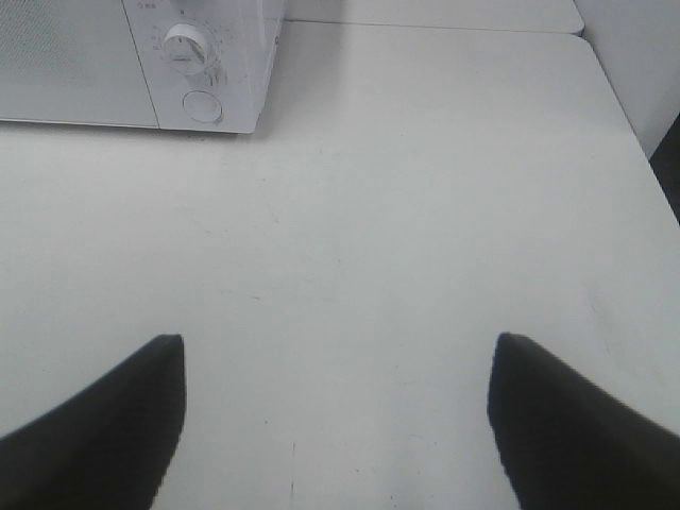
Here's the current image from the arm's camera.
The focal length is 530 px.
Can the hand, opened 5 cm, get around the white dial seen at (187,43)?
Yes

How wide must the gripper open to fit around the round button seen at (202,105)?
Around 3.5 cm across.

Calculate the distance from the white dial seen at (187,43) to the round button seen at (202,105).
I'd say 7.5 cm.

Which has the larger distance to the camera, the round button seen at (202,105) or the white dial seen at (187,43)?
The more distant is the round button.

